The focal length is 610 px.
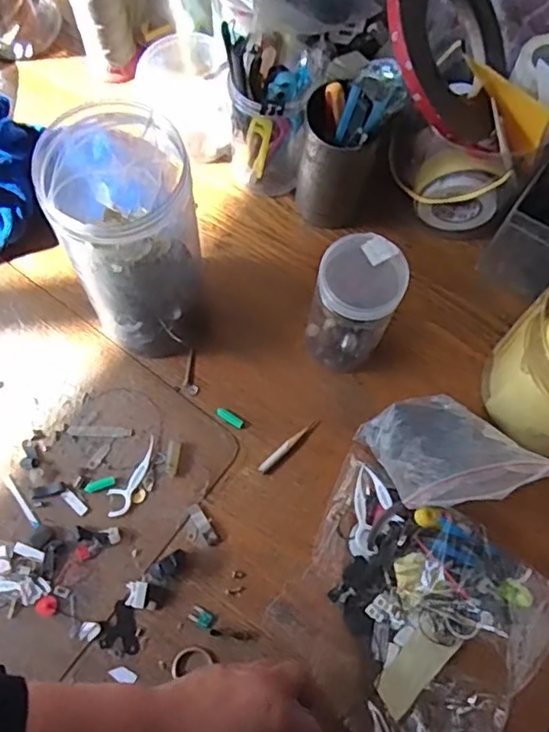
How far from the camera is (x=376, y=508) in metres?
0.489

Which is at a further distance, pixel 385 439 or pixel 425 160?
pixel 425 160

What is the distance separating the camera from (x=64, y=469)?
508mm

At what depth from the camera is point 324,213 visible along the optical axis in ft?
1.936

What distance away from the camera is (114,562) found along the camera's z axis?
0.482 metres

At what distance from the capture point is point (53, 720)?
11.24 inches

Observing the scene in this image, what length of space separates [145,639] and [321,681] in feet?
0.455

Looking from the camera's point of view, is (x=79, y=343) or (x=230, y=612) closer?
(x=230, y=612)

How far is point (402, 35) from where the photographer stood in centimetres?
44.2

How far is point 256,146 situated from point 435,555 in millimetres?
381

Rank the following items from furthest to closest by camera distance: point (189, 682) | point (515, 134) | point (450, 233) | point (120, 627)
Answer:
point (450, 233) → point (515, 134) → point (120, 627) → point (189, 682)

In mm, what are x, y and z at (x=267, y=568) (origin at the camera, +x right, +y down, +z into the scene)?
(-5, 164, 485)

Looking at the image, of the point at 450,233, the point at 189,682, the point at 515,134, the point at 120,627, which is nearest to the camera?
the point at 189,682

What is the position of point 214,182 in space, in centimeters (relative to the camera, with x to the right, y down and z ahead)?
(-6.2, -18.5, 64.0)

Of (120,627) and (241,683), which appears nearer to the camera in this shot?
(241,683)

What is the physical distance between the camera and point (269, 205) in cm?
61.5

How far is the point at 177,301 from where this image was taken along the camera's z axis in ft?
1.629

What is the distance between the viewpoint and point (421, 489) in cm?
40.9

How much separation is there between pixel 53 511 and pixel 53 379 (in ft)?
0.385

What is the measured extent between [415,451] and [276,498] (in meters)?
0.129

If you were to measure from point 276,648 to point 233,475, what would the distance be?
142 millimetres

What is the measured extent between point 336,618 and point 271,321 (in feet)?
0.859

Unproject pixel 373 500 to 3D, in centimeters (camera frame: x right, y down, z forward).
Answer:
(8.0, 10.9, 49.3)
